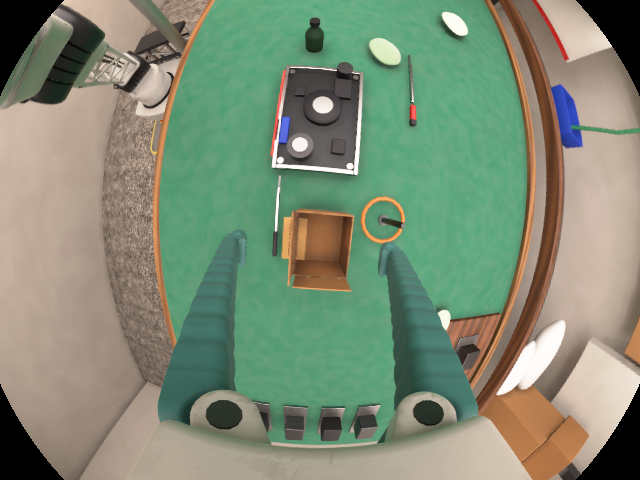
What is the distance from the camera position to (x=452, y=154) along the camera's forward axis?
0.54 m

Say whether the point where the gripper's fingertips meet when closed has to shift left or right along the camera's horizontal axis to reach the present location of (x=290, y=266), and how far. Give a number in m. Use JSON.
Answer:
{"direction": "left", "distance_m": 0.046}

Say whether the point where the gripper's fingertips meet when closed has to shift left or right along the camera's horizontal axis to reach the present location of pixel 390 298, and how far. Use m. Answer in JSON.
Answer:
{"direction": "right", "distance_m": 0.074}

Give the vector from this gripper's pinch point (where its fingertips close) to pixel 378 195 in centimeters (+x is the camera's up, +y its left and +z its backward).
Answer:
(13.8, -17.0, -25.3)

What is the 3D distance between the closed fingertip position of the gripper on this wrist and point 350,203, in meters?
0.29

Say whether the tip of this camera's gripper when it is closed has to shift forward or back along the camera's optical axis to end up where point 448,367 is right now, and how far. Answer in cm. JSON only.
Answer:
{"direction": "back", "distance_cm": 24.3}

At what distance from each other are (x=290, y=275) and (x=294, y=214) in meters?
0.12

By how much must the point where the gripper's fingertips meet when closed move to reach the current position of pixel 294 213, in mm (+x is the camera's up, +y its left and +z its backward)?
(65, 38, -85)

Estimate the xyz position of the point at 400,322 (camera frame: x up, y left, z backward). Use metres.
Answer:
(-0.048, -0.047, -0.111)

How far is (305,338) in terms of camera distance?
628 millimetres

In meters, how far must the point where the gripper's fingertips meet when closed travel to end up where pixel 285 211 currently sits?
0.28

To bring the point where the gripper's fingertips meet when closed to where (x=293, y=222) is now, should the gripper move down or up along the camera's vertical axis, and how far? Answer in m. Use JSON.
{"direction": "up", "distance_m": 0.048}

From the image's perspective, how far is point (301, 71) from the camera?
471 mm

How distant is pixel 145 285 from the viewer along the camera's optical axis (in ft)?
4.53

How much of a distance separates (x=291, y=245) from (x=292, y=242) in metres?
0.02

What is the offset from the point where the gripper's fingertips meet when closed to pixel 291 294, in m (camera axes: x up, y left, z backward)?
(-0.142, 0.074, -0.295)

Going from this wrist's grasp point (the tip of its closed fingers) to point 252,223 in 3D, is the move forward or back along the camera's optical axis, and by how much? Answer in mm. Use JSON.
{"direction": "forward", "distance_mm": 254}

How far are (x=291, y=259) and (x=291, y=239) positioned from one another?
0.05m

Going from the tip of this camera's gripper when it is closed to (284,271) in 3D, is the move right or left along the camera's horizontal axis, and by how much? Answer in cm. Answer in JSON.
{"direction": "left", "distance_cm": 9.0}

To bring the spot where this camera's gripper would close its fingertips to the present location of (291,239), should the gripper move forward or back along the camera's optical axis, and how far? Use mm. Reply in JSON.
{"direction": "forward", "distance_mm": 74}
